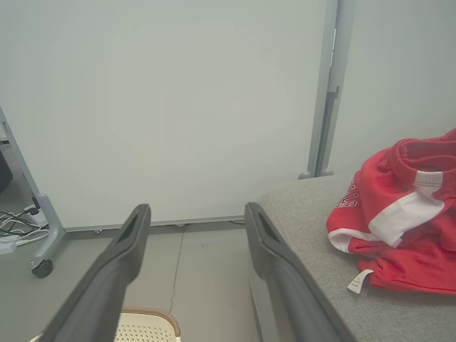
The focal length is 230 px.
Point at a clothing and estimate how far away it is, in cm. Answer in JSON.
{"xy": [418, 213], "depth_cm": 23.2}
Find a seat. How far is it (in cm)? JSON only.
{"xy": [308, 228], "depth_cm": 37.5}
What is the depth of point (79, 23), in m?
0.59
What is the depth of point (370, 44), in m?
0.60
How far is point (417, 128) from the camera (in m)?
0.70
